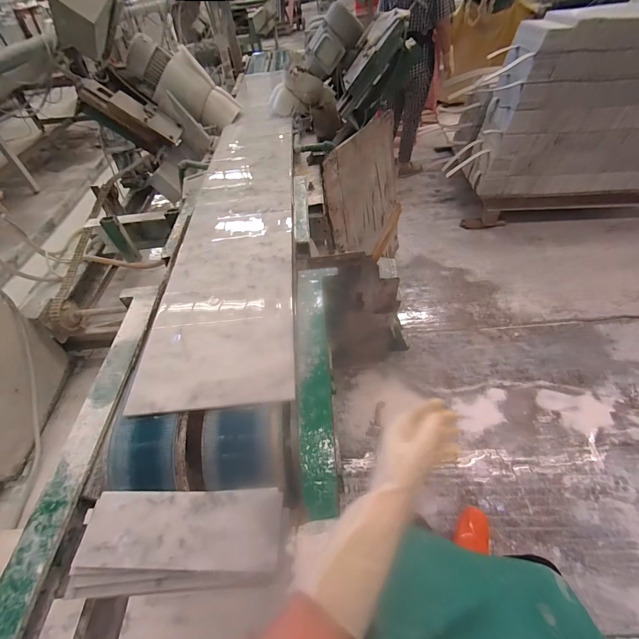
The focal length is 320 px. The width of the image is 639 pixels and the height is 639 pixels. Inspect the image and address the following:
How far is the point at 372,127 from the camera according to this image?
4.279 ft

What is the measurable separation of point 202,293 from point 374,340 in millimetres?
750

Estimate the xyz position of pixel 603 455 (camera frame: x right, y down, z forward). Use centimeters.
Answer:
(96.6, 46.4, 110.5)

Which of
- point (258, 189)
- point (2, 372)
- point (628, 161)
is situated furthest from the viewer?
point (628, 161)

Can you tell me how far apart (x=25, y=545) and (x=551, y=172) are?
7.233 feet

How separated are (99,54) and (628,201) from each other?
2.442m

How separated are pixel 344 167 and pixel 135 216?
2.821 feet

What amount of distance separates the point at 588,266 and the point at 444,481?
1390mm

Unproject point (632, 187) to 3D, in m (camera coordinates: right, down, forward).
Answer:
(1.571, -0.661, 1.629)

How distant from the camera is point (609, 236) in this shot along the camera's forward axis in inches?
70.28

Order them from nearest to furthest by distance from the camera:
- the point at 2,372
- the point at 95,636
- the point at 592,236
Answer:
the point at 95,636 → the point at 2,372 → the point at 592,236

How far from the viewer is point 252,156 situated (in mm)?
1149

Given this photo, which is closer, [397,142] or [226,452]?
[226,452]

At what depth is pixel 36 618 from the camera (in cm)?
45.7

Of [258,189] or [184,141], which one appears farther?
[184,141]

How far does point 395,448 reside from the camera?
0.403 m

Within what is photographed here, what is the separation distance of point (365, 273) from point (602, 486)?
3.398 ft

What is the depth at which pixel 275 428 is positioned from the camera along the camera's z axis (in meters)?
0.559

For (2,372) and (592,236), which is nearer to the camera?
(2,372)

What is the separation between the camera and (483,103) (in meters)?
1.719

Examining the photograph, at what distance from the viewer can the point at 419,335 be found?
148.0cm

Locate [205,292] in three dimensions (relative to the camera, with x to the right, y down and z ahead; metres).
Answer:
(-0.264, -0.063, 0.750)

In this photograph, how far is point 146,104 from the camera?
1.243 m
